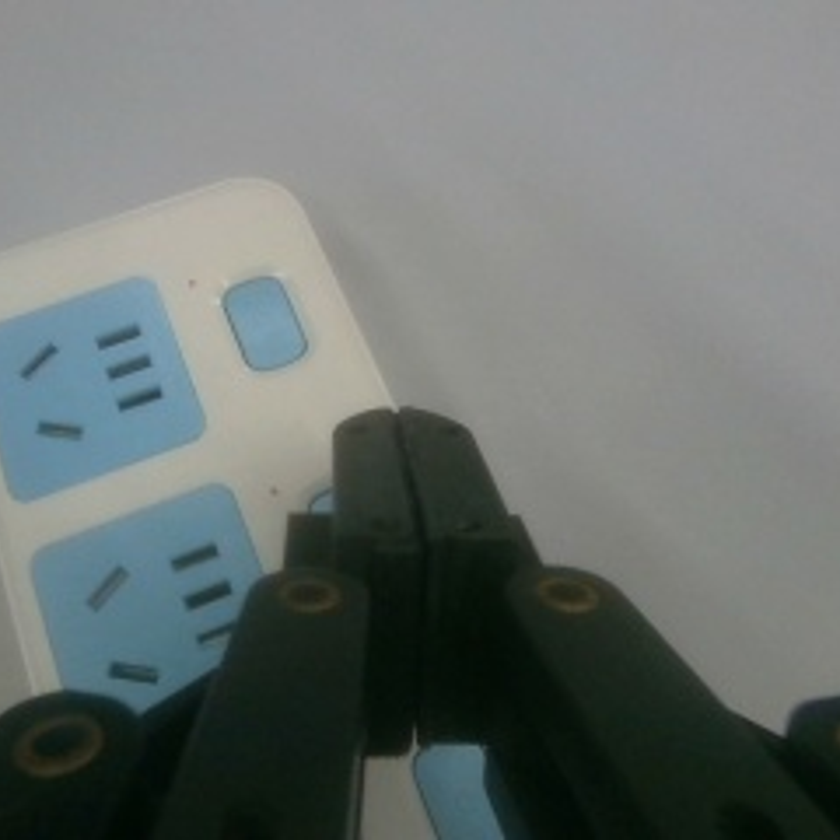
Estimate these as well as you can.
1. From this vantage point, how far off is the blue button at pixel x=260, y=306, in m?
around 0.139 metres
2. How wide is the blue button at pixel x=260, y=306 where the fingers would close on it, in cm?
around 1.1 centimetres
